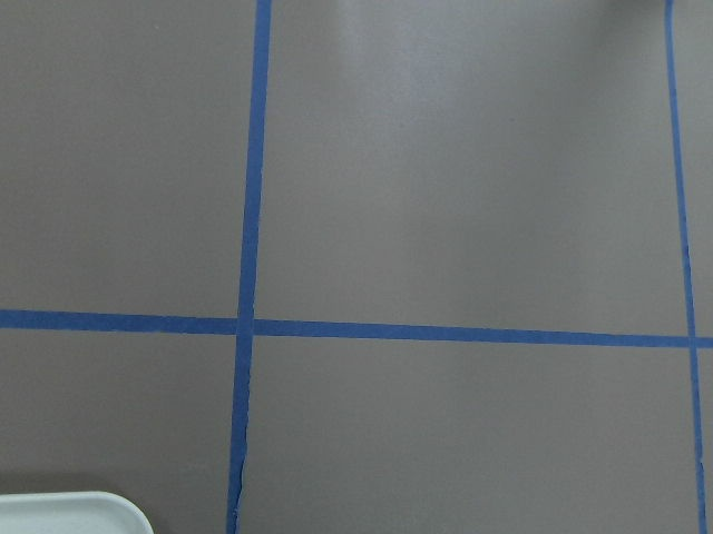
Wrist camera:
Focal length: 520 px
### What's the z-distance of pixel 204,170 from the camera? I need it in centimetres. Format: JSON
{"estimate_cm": 32.1}

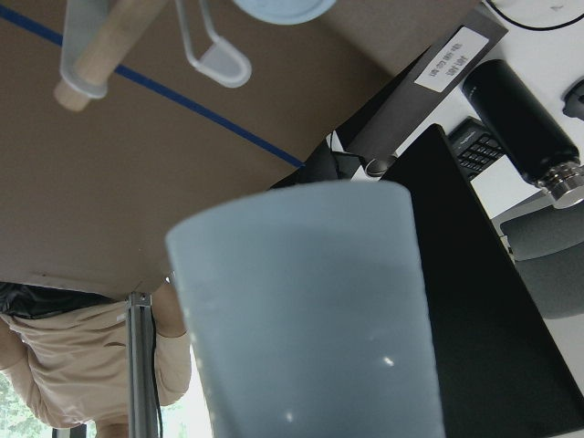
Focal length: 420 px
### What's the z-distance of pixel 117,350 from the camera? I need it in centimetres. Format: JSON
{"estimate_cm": 119.3}

